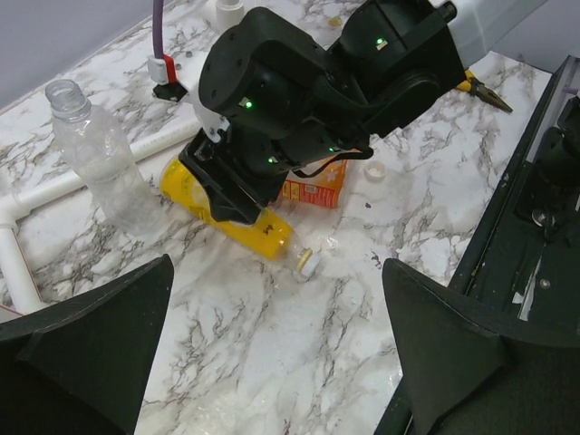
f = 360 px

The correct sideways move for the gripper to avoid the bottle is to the right.
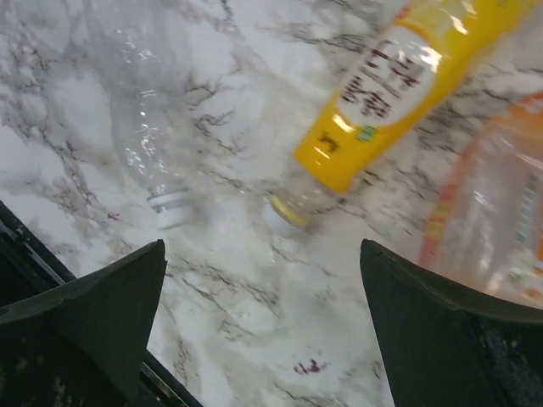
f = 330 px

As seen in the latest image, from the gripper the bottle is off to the right.
